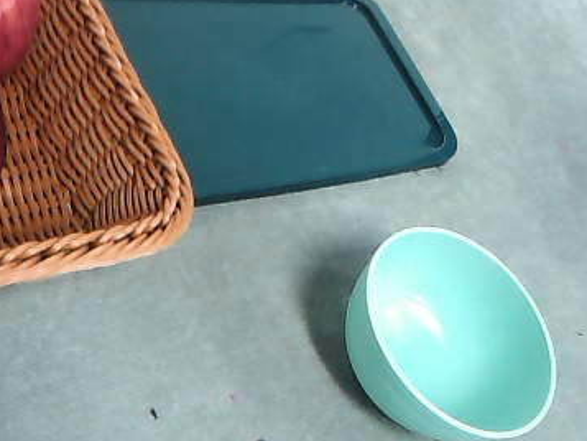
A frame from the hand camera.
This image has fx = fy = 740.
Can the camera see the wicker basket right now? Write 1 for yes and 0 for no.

1

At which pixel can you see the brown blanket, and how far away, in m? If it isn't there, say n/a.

n/a

